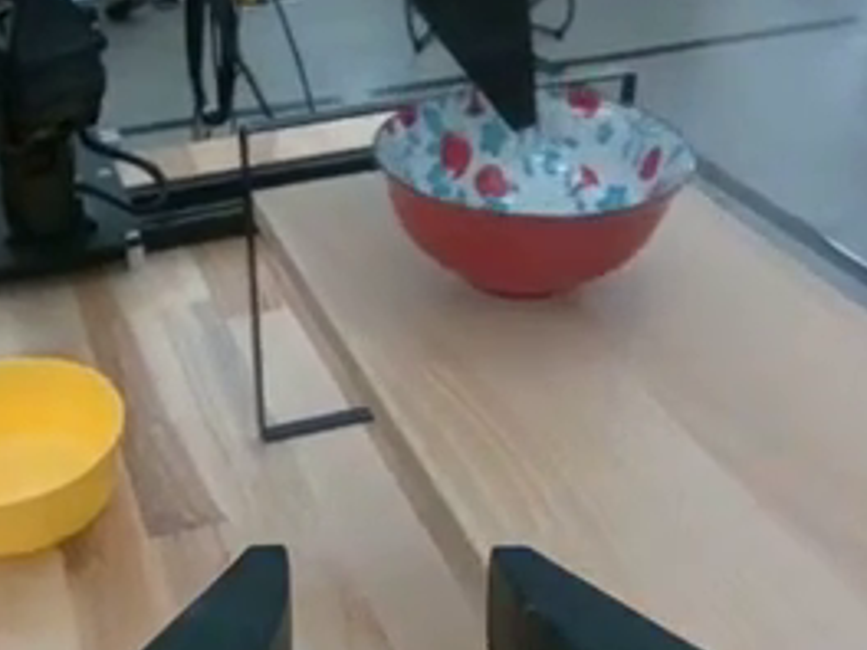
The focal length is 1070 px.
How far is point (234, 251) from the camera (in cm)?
76.9
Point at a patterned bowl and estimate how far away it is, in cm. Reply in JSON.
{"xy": [615, 165], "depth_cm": 42.5}
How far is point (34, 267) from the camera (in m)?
0.731
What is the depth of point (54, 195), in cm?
72.1
